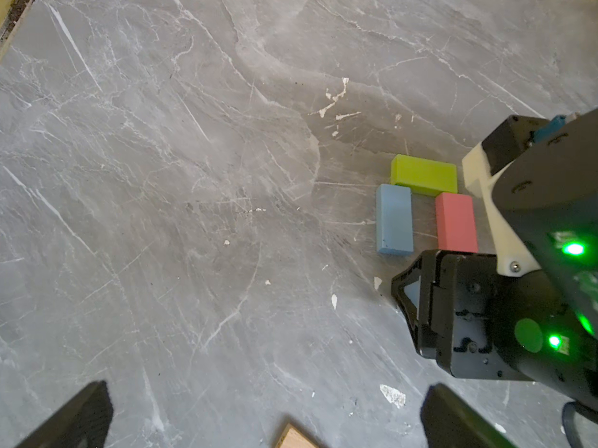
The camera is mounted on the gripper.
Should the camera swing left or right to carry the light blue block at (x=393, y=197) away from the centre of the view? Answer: Left.
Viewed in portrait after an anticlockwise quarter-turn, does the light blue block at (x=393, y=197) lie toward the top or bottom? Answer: Top.
